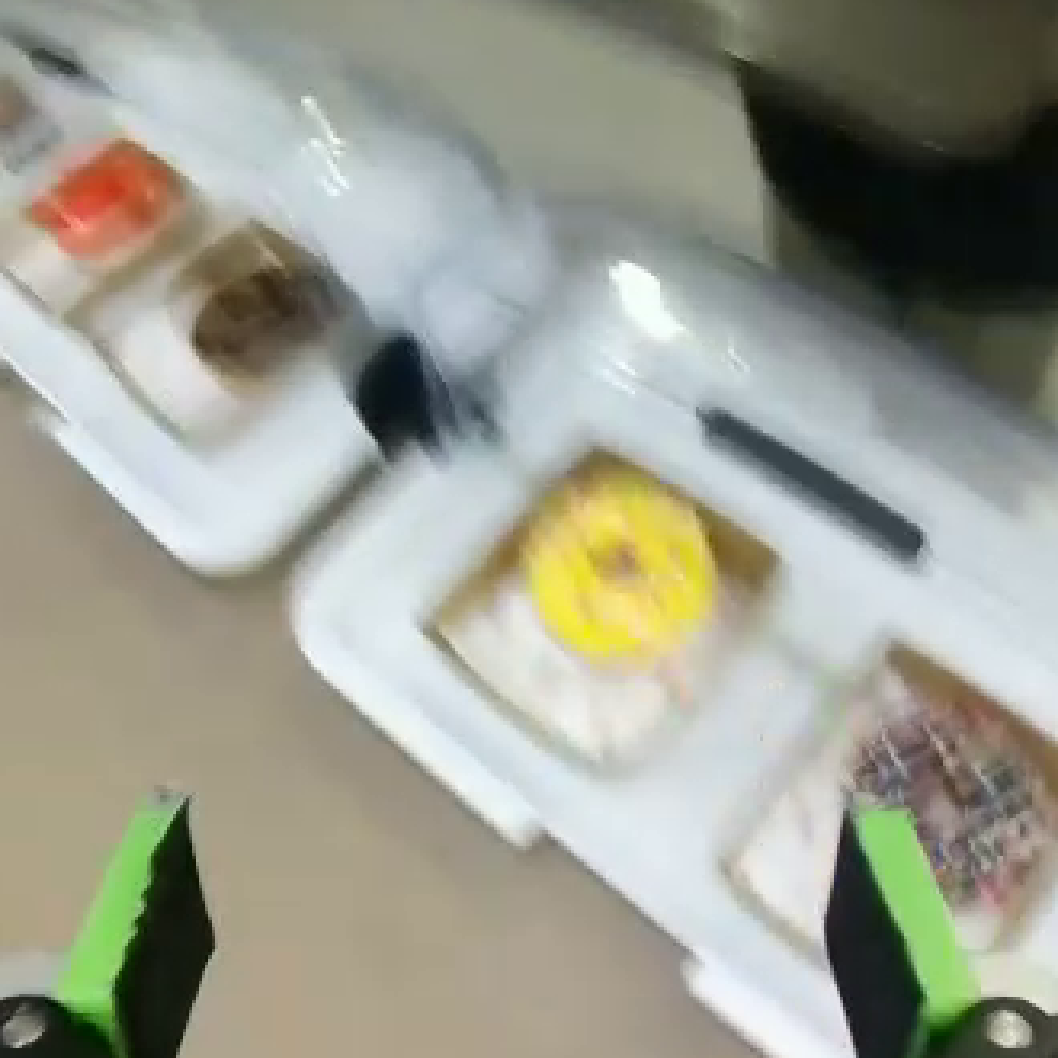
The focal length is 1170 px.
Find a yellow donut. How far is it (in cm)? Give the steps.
Position in the image: (623, 572)
Edge pixels: (533, 599), (706, 541)
Apparent size = √((706 - 533)² + (599 - 541)²) = 182 px
Actual size ≈ 9.2 cm
Depth = focal length · actual size / apparent size = 1170 · 9.2 / 182 = 59.1 cm
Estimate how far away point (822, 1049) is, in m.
0.445
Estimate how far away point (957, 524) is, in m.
0.562
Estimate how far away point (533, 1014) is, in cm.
50.2
